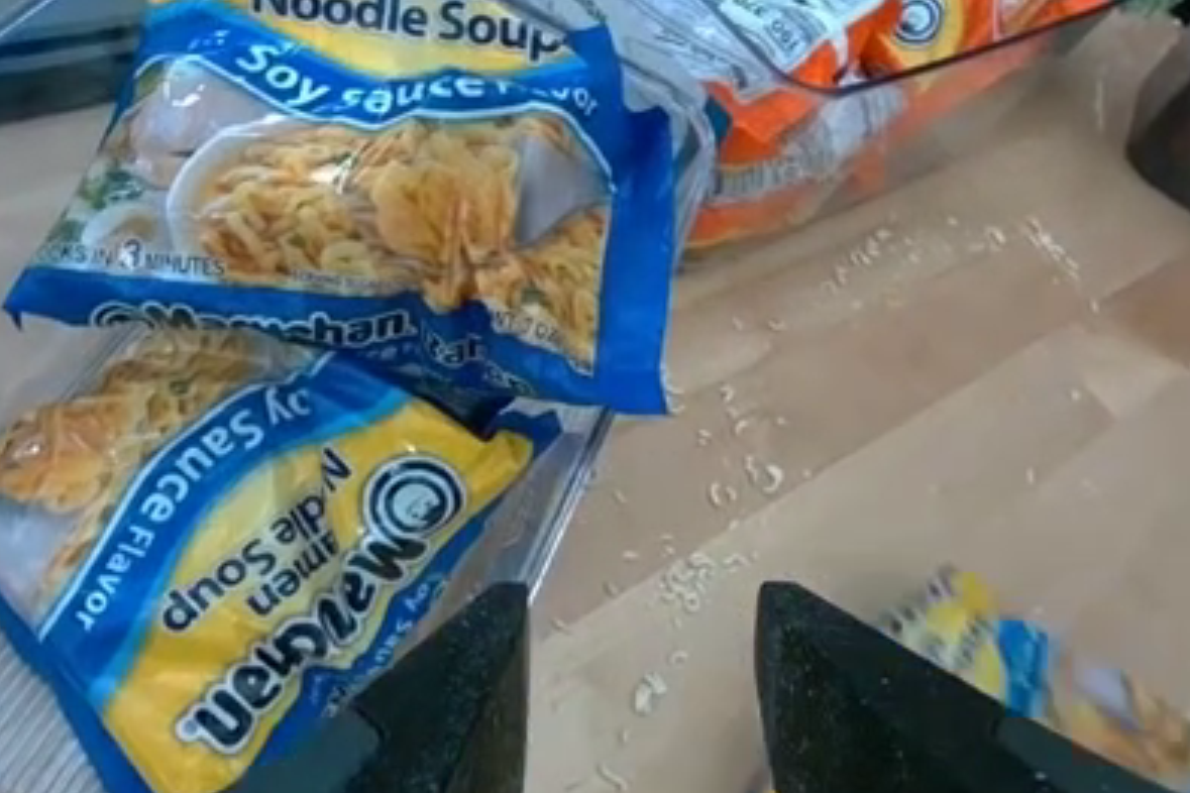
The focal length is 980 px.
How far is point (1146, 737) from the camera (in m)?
0.33
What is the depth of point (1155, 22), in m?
0.63
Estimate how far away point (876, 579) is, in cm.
33.3
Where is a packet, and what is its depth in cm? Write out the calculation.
Position in the image: (373, 192)
Opposite edges: (117, 112), (673, 202)
Size in pixels = sqrt((673 - 117)^2 + (202 - 112)^2) = 563 px
Real size: about 11.6 cm
Depth = focal length * real size / size in pixels = 980 * 11.6 / 563 = 20.2 cm
